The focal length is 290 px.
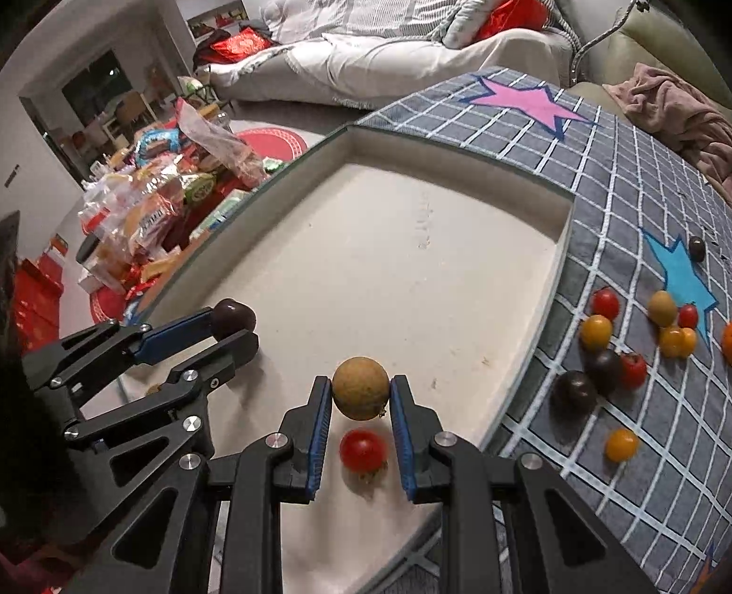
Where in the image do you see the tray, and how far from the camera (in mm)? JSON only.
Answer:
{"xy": [413, 255], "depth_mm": 187}

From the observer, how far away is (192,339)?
146mm

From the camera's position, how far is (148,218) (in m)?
0.448

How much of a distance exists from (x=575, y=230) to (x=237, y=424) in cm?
27.5

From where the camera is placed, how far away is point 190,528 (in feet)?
0.133

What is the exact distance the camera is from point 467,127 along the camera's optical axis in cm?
27.3

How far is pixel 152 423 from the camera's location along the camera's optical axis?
0.080m

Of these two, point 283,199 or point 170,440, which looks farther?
point 283,199

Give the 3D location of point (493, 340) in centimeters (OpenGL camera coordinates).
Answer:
(7.1, -2.4, -15.0)

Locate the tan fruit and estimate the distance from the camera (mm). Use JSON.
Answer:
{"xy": [360, 388], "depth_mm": 110}

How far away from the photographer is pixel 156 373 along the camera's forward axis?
0.554 feet

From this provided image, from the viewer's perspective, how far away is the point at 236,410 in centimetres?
15.1

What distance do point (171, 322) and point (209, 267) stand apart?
7.1cm

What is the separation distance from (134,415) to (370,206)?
20.2 cm

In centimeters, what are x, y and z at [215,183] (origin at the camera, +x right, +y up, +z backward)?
(-30.9, 23.9, -51.2)

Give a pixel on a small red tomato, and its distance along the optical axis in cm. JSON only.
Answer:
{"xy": [362, 451], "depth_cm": 11.3}

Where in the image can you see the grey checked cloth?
(649, 415)

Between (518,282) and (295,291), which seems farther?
(295,291)

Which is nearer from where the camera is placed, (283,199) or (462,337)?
(462,337)

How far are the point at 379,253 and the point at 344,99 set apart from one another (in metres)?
1.346

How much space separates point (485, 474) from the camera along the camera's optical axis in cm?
6.0
